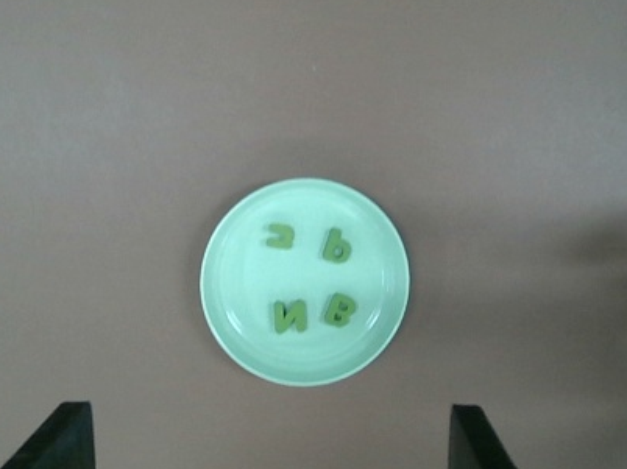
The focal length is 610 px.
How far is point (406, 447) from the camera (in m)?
0.623
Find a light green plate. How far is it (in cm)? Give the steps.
Pixel: (306, 262)
Edge pixels: (201, 282), (409, 282)
Apparent size = 409 - 201 = 208 px
True size ≈ 19.9 cm
Distance from the camera = focal length × true size / apparent size = 610 × 19.9 / 208 = 58.4 cm
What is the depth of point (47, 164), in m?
0.574
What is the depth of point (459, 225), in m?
0.612
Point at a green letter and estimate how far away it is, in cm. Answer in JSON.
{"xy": [337, 251], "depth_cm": 59.5}
